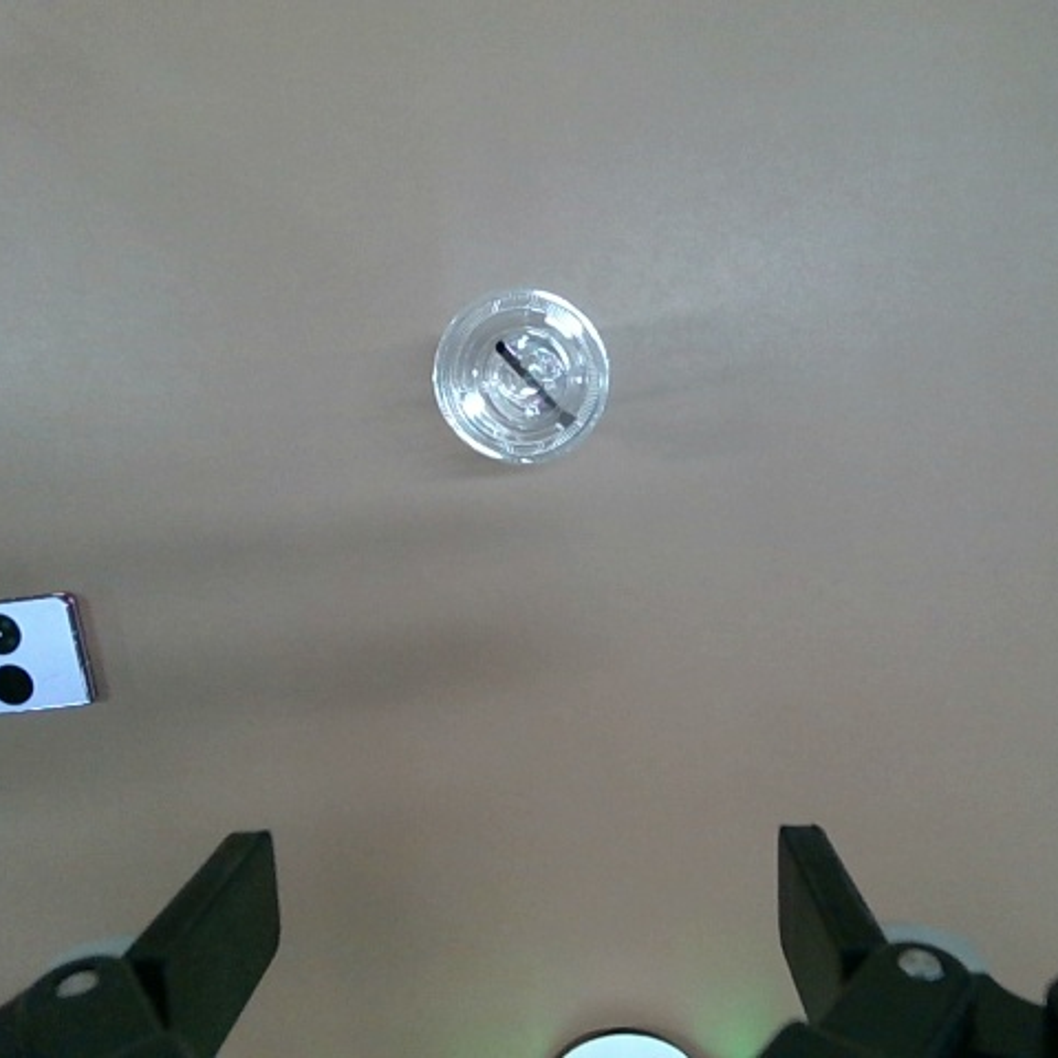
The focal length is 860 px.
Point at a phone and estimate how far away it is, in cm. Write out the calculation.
Location: (31, 657)
Edges: (24, 599), (41, 710)
Span in pixels = √((41 - 24)² + (710 - 599)²) = 112 px
True span ≈ 8.5 cm
Depth = focal length × true span / span in pixels = 860 × 8.5 / 112 = 65.3 cm
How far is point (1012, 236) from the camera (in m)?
0.603
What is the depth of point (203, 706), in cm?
65.3
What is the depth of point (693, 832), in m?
0.677
